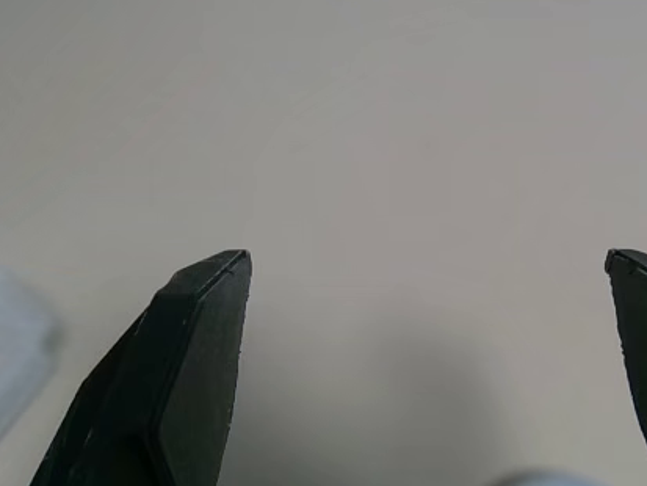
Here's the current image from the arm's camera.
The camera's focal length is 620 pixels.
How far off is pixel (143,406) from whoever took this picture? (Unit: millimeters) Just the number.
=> 80
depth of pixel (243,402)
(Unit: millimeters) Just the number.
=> 181
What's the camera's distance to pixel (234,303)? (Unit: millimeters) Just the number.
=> 114
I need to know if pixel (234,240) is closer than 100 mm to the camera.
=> no
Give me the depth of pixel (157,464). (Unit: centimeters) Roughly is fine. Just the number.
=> 8
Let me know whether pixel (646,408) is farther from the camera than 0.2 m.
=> no
